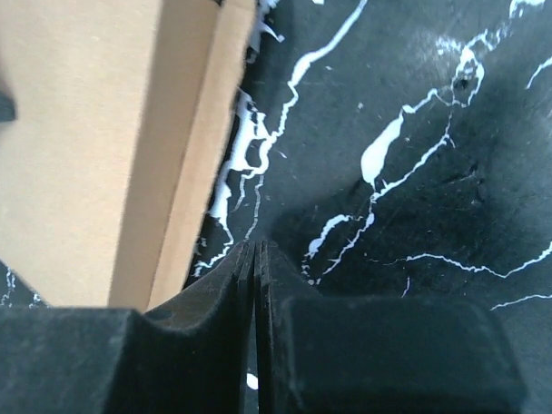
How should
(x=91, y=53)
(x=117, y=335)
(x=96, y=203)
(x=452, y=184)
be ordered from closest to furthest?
(x=117, y=335) < (x=452, y=184) < (x=91, y=53) < (x=96, y=203)

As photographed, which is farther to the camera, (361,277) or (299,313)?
(361,277)

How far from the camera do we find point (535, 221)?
11.4 cm

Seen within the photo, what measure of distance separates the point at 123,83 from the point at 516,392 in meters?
0.152

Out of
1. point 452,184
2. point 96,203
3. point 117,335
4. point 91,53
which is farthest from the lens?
point 96,203

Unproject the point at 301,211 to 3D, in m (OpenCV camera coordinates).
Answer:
(0.011, 0.002, 0.154)

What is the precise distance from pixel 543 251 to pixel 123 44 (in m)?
0.166

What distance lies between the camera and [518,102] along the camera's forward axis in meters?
0.109

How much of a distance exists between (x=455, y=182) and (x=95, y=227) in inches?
6.30

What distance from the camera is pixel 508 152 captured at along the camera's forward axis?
0.113 metres

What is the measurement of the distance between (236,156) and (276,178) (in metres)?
0.022

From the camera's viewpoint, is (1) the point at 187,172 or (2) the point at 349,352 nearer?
(2) the point at 349,352

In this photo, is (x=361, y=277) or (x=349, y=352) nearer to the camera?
(x=349, y=352)

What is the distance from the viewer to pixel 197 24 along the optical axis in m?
0.137

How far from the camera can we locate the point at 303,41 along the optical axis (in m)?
0.136

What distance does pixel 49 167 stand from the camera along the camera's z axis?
181mm

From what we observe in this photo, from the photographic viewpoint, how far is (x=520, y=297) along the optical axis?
0.121 metres

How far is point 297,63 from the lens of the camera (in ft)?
0.457

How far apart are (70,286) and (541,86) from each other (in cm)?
23.2

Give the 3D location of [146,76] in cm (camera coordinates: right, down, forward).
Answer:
(-5.0, -5.0, 13.5)

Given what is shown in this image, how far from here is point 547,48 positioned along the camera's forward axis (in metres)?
0.103

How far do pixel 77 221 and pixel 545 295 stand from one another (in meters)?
0.202

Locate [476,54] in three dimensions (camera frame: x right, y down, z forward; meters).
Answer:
(0.063, -0.048, 0.111)
